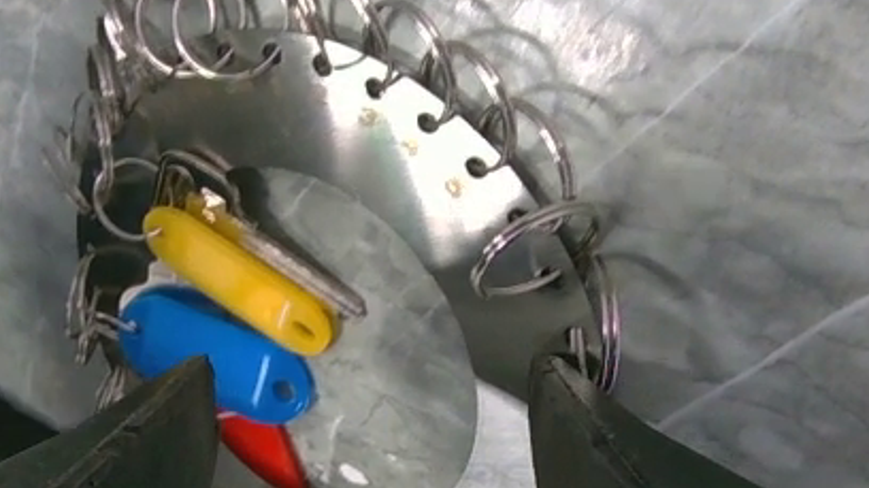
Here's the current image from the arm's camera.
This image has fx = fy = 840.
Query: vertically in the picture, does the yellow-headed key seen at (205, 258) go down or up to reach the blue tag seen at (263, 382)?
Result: down
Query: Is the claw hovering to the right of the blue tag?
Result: Yes.
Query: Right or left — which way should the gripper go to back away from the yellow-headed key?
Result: right
